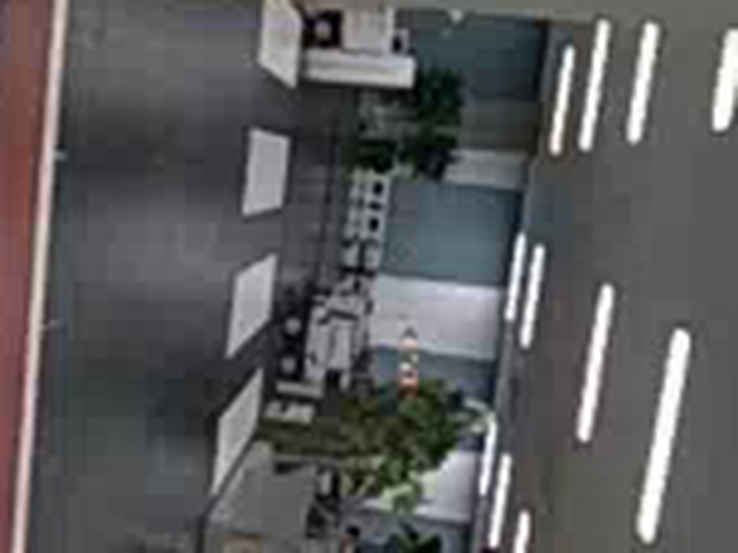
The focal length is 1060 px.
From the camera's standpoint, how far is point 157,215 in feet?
14.633

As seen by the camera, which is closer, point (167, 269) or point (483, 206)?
point (167, 269)

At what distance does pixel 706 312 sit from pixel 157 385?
3133mm

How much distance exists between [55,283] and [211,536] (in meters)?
3.751

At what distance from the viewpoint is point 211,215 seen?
563.1 cm

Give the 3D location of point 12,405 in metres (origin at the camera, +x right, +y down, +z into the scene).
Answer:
(-1.036, 0.372, 2.923)

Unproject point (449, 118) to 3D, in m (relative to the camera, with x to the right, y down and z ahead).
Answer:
(0.855, -1.801, 12.496)

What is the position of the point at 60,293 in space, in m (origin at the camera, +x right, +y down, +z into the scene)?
(-0.989, 0.053, 3.266)

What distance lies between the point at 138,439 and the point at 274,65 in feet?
11.266

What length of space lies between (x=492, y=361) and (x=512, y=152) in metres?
2.384

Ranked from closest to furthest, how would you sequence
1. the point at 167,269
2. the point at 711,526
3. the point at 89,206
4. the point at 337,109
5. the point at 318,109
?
1. the point at 89,206
2. the point at 167,269
3. the point at 711,526
4. the point at 318,109
5. the point at 337,109

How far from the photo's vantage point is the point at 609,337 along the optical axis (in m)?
8.646

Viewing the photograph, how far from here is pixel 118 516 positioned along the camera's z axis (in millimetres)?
4408

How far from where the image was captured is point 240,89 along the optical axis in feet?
19.913

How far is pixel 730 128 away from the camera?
6.305 metres

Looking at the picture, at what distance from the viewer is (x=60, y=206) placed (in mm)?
3176

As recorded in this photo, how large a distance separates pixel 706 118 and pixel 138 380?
4067 millimetres

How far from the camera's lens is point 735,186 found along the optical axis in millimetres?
6001

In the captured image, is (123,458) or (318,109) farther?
(318,109)

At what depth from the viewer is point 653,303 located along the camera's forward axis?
24.504 feet

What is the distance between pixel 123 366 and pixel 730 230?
11.408ft

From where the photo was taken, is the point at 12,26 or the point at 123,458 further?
the point at 123,458

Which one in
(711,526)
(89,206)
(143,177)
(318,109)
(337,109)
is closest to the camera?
(89,206)
